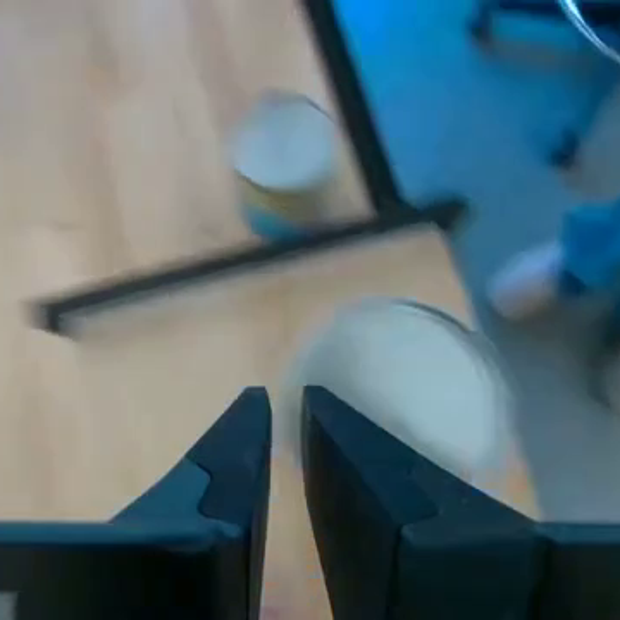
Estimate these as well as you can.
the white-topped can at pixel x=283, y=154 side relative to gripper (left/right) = Right
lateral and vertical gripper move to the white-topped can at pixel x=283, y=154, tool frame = Right: 2 centimeters; up: 3 centimeters
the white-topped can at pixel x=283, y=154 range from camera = 35 centimeters
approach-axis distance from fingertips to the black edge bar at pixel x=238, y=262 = 15 centimeters
